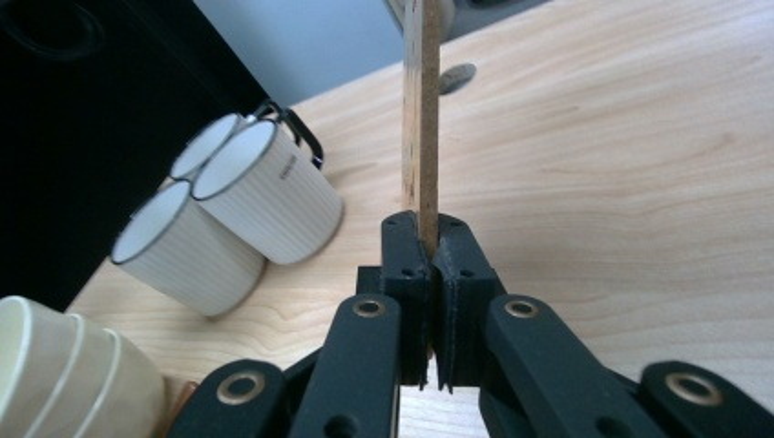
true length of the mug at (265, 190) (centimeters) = 12.2
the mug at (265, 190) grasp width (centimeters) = 8.2
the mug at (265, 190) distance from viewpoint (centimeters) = 28.6
